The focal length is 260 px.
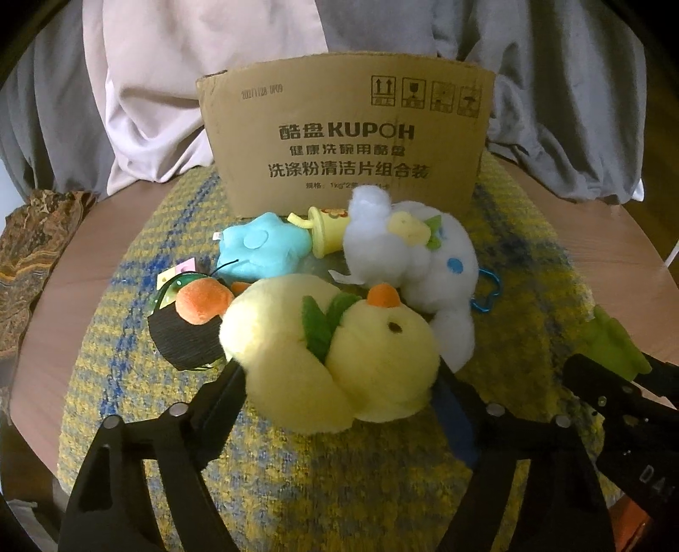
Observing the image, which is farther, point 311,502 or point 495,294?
point 495,294

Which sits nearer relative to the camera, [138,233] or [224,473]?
[224,473]

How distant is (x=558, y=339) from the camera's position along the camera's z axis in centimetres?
14.8

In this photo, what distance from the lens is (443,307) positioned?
0.145 metres

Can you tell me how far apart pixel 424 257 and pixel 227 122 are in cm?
18.1

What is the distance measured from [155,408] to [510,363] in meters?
0.248

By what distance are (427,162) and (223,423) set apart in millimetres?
216

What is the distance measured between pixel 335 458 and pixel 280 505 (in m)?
0.043

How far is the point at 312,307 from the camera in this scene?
10.3cm

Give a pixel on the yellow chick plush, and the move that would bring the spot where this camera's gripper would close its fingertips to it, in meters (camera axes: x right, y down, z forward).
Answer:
(335, 352), offset (-0.001, -0.011, -0.034)

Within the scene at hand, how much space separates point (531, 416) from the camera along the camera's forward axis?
0.390 ft

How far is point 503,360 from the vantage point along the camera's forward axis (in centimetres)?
14.6

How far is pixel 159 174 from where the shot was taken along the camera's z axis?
0.349m

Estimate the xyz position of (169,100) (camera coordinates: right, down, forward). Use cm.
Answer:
(-28.5, -31.8, 28.8)

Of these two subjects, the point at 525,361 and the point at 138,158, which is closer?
the point at 525,361

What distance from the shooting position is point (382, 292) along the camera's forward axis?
0.107 metres

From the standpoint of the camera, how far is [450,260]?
0.465ft

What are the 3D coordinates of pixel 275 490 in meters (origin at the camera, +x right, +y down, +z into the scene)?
(-0.034, 0.111, 0.109)
